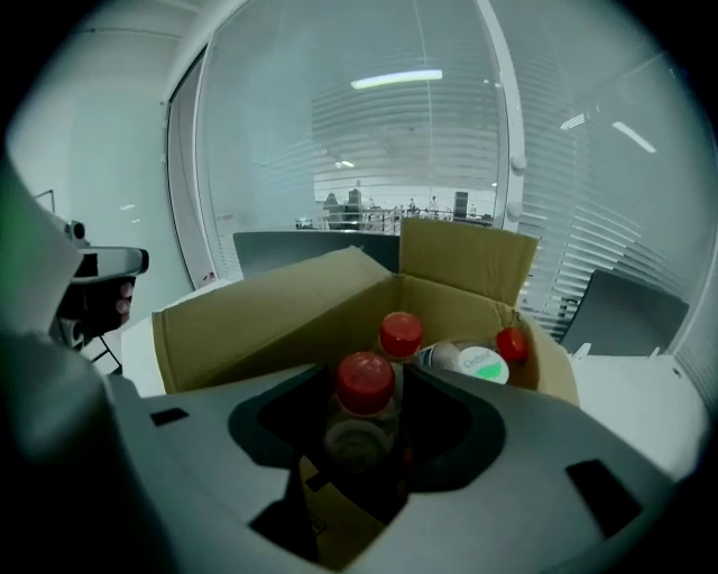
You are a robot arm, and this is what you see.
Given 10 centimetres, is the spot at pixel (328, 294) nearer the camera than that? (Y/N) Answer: N
